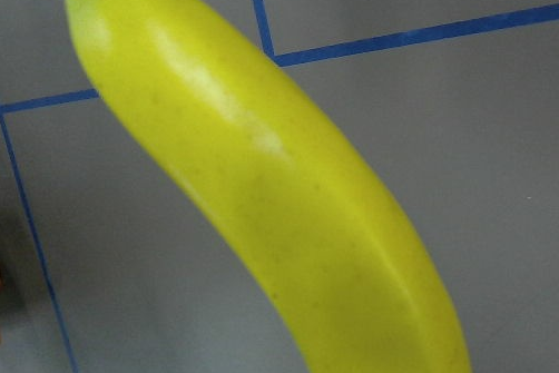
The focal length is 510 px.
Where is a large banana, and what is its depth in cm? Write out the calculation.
Location: (327, 243)
Opposite edges: (219, 231), (345, 140)
Apparent size = √((345 − 219)² + (231 − 140)²) = 155 px
Real size ≈ 3.9 cm
Distance from the camera = focal length × real size / apparent size = 510 × 3.9 / 155 = 12.8 cm
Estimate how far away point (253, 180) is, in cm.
12.1
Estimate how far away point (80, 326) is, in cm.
61.8
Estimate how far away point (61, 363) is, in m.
0.658
